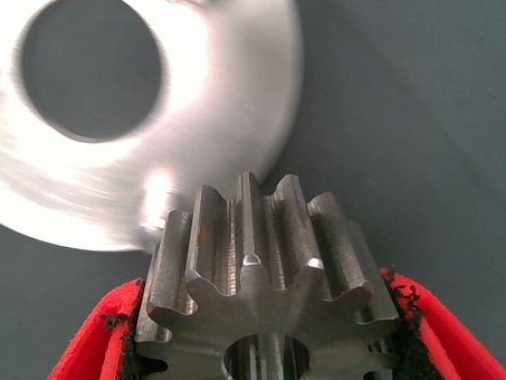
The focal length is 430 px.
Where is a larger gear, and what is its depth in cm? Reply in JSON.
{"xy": [263, 324], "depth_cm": 7.4}
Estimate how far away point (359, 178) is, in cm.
17.0
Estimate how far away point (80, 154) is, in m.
0.154
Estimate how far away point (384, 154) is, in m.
0.167
